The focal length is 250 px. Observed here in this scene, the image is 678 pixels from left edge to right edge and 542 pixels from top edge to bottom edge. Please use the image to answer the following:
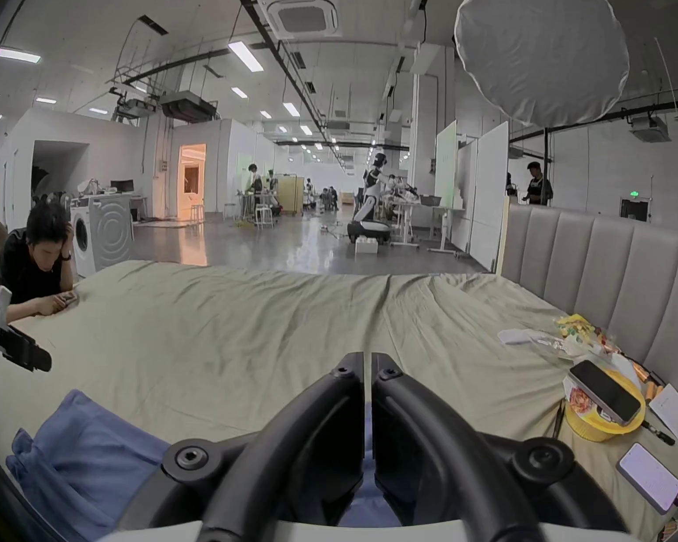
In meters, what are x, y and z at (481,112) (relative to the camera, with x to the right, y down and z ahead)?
(4.141, -4.668, 5.540)

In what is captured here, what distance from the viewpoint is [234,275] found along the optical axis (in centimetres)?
96.7

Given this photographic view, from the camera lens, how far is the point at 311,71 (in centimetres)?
574.8

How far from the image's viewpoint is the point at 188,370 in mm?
420

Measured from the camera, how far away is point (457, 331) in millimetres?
589

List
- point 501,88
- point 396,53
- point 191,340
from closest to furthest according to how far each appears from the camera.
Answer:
point 191,340 < point 501,88 < point 396,53

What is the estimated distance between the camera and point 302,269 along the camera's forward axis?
294.9cm

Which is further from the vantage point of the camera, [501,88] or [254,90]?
[254,90]

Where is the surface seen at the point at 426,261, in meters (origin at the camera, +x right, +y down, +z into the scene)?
(1.186, -0.122, 3.243)

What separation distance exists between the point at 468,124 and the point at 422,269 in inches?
226.07

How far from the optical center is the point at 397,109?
20.122 feet

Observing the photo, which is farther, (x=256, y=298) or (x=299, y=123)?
(x=299, y=123)

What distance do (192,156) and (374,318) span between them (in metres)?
8.052

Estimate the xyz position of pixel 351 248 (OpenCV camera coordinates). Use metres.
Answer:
(0.187, -0.349, 3.887)

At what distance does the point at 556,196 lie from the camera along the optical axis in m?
5.989

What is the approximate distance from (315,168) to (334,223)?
2276mm

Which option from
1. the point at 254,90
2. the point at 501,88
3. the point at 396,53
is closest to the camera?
the point at 501,88

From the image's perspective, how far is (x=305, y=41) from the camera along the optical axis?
4570 mm

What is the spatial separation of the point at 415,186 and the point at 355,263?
3.454m

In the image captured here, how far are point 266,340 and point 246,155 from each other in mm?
7714

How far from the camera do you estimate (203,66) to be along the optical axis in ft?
15.488

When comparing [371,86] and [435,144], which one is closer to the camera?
[435,144]

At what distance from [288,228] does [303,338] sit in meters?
5.107
